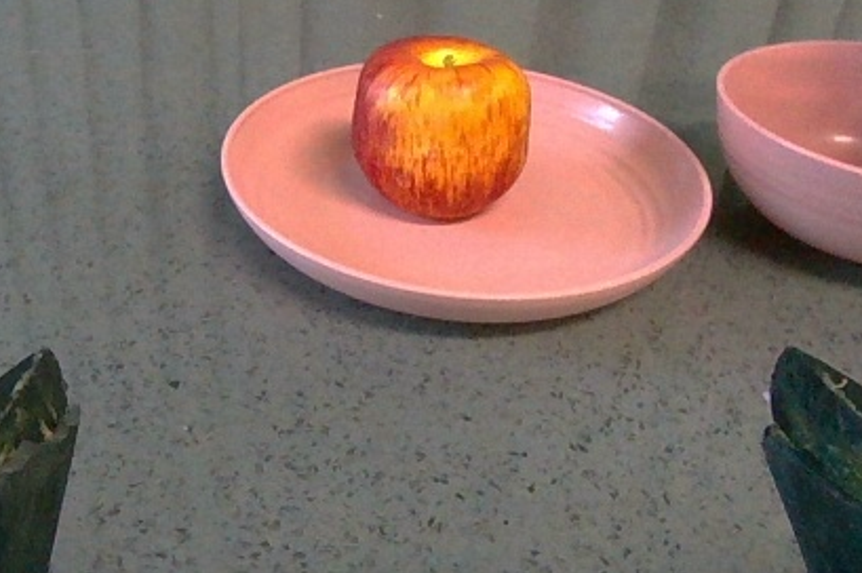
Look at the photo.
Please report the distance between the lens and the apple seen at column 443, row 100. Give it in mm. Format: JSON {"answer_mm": 305}
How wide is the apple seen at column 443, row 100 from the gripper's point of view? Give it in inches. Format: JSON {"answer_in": 2.6}
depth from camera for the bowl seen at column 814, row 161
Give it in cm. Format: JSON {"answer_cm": 28.6}
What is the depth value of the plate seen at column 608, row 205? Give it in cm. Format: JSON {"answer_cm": 34.7}
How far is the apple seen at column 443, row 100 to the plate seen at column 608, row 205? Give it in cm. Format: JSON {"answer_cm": 9.3}
